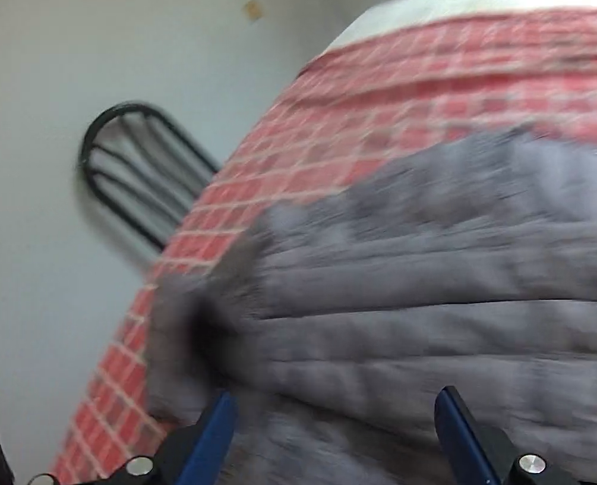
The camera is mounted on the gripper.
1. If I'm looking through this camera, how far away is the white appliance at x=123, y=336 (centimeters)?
White appliance not found
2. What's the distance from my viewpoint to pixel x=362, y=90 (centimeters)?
50.1 centimeters
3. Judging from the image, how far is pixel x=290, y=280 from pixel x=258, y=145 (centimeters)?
37.1 centimeters
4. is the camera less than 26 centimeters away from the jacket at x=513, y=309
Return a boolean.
True
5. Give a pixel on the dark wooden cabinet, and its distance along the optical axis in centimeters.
Not in this picture
